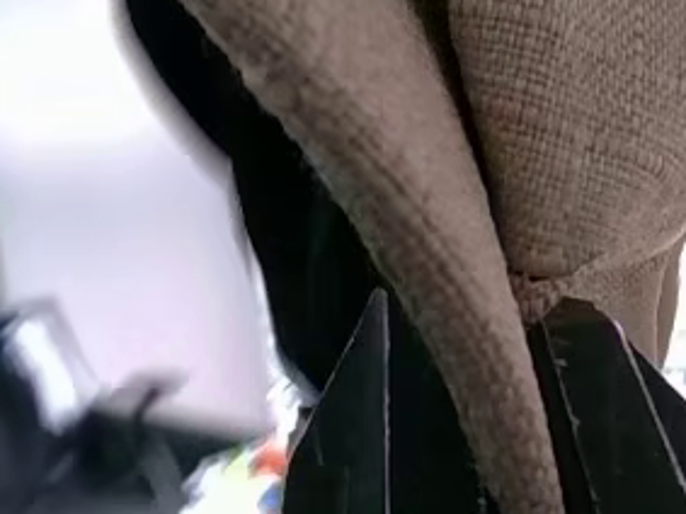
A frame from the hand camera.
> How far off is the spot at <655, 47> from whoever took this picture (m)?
0.097 m from the camera.
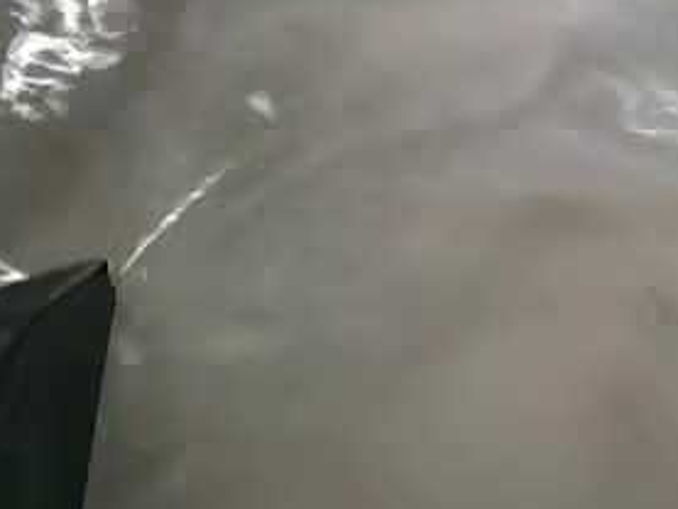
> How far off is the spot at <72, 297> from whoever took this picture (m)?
0.085 m from the camera.
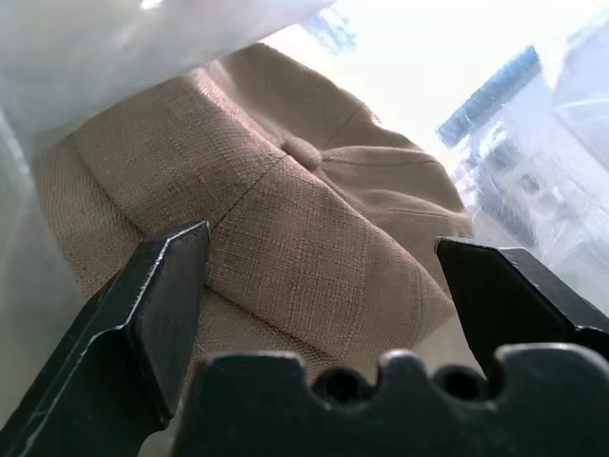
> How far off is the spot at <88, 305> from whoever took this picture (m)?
0.064 m from the camera.
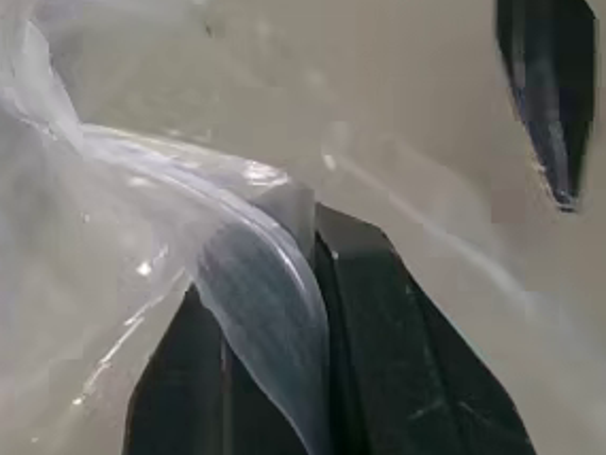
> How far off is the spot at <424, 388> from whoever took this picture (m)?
0.068 m from the camera.
